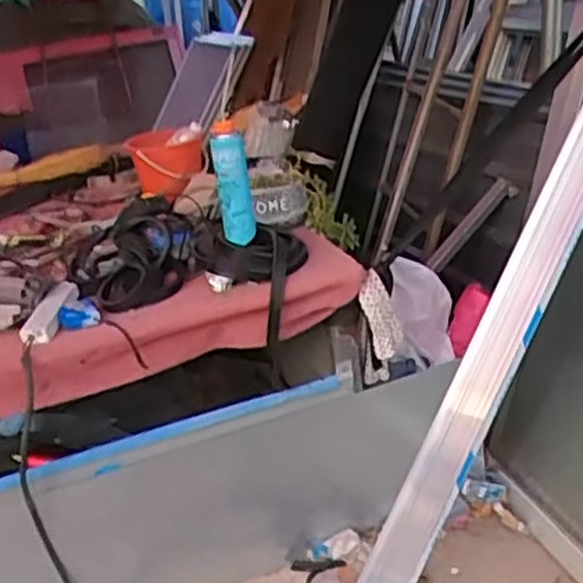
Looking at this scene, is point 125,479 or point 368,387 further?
point 368,387

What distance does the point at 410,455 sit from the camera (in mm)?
2113

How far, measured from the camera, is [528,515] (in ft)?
6.333

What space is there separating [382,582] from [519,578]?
0.421 meters

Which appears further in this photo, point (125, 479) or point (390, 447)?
point (390, 447)

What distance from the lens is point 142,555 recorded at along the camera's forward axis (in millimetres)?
1787

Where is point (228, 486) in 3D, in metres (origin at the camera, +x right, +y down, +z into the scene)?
(-0.149, 0.461, 1.876)

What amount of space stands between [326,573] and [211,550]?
0.911ft

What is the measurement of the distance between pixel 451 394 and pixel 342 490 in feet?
1.824

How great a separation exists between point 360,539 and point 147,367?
72.2 centimetres

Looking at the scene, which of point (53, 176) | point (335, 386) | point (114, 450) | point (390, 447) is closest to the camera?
point (114, 450)

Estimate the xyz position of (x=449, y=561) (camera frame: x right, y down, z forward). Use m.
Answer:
(0.372, 0.637, 1.859)

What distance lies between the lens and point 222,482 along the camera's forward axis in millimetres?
1863

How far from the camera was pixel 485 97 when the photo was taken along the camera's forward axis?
272.1 centimetres

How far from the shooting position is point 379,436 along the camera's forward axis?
201.9cm

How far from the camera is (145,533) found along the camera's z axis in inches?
70.23

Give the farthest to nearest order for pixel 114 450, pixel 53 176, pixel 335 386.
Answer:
pixel 53 176, pixel 335 386, pixel 114 450

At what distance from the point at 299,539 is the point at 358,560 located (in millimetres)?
163

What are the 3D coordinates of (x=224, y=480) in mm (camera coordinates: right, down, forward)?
(-157, 444, 1862)

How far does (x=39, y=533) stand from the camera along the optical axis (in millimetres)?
1640

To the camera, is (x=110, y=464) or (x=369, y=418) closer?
(x=110, y=464)

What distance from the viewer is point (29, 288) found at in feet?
5.088

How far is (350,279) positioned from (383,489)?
26.61 inches
